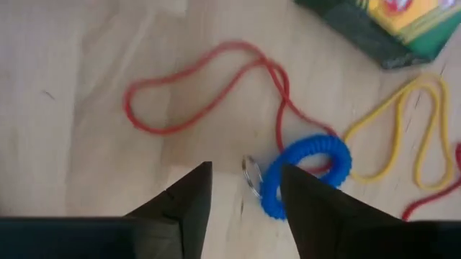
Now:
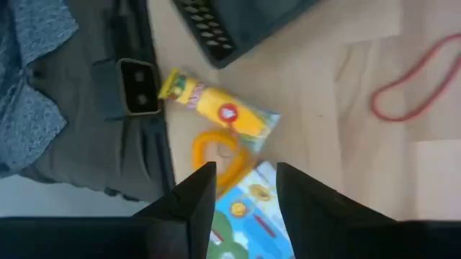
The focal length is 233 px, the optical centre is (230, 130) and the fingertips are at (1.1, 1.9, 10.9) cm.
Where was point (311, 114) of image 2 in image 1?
[36, 88]
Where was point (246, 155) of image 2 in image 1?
out of view
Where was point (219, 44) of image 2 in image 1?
out of view
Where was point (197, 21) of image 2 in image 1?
out of view
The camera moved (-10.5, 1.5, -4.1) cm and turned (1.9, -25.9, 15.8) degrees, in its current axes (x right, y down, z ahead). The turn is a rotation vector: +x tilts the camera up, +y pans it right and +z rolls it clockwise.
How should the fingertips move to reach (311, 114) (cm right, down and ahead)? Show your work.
In image 1: (36, 88)
Lens distortion: small
Corrected for the turn = (36, 88) rotated by (-1.9, 25.9, -15.8) degrees = (170, 134)
Shift in x = 170 - 311 = -141 px
Pixels from centre = 170 - 230 = -60 px
Depth = (focal length * move right - pixels from centre * move ahead) / shift = (233 * (-10.5) - (-60) * (-4.1)) / (-141) = (-2446.5 - 246) / (-141) = -2692.5 / (-141) = 19.1 cm
Right of the camera = (x - centre x) * depth / focal length = (311 - 230) * 19.1 / 233 = 6.6 cm
Down from the camera = (y - centre y) * depth / focal length = (114 - 130) * 19.1 / 233 = -1.3 cm
From the fingertips = (right, down, depth) - fingertips = (6.6, -1.3, 19.1) - (1.1, 1.9, 10.9) = (5.5, -3.2, 8.2) cm
If I closed now, would that point be between the fingertips? no
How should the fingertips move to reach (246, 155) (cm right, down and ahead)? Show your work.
In image 1: out of view, so can't triangulate
Depth ~ 19.7 cm
Right of the camera = (x - centre x) * depth / focal length = (246 - 230) * 19.7 / 233 = 1.4 cm
Down from the camera = (y - centre y) * depth / focal length = (155 - 130) * 19.7 / 233 = 2.1 cm
From the fingertips = (right, down, depth) - fingertips = (1.4, 2.1, 19.7) - (1.1, 1.9, 10.9) = (0.3, 0.2, 8.8) cm
If I closed now, would that point be between the fingertips? no
